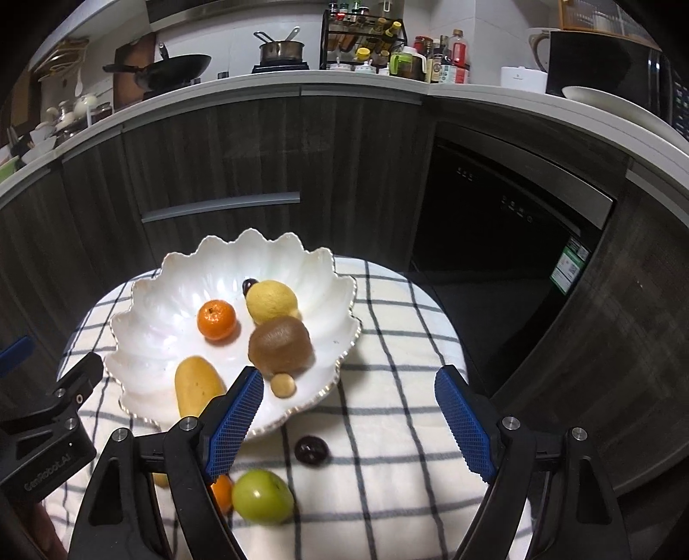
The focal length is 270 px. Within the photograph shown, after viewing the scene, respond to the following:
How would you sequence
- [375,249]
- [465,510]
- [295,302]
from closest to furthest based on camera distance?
[465,510] → [295,302] → [375,249]

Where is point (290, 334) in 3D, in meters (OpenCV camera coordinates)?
(-0.053, 0.034, 0.240)

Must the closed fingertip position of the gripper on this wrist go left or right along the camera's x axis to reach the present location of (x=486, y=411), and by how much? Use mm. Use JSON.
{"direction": "right", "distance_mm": 47}

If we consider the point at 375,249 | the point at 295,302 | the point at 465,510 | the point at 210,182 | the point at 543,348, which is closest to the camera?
the point at 465,510

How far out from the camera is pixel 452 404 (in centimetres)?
9.4

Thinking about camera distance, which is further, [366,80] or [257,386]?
[366,80]

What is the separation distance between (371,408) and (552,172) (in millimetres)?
448

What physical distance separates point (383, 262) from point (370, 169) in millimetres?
377

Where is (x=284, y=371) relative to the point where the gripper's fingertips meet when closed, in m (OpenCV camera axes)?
(-0.062, 0.035, 0.113)

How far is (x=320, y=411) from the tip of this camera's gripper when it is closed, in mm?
139

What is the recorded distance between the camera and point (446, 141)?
0.61 meters

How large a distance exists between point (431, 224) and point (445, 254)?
4.81 inches

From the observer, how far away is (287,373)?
245 mm

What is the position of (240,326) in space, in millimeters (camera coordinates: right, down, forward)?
(-133, 36, 305)

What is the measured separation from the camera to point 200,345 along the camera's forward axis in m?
0.28

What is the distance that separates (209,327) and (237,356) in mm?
46

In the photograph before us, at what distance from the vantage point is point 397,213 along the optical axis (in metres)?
0.89

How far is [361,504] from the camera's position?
0.17 metres

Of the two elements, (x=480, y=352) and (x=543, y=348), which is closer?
(x=543, y=348)

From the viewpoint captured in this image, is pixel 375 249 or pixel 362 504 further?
pixel 375 249

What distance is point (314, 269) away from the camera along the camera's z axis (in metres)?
0.33

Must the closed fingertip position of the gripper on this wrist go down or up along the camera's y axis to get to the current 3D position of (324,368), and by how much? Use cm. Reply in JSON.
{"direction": "down", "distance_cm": 3.2}

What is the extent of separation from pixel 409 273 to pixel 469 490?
90.7cm

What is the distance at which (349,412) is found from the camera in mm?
243

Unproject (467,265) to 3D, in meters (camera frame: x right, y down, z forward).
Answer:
(0.303, -0.081, 0.631)

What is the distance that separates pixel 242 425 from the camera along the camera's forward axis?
0.09m

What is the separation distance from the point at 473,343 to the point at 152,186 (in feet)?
3.55
